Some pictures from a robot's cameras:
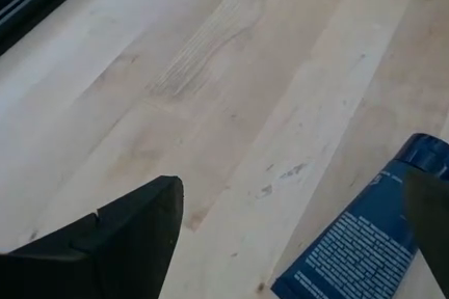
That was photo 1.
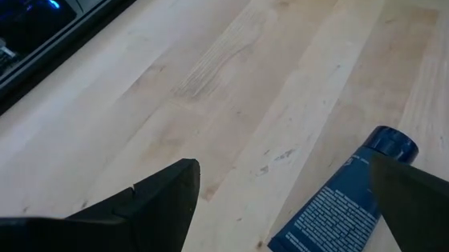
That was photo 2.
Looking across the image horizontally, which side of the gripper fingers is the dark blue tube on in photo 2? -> right
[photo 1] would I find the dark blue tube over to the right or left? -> right
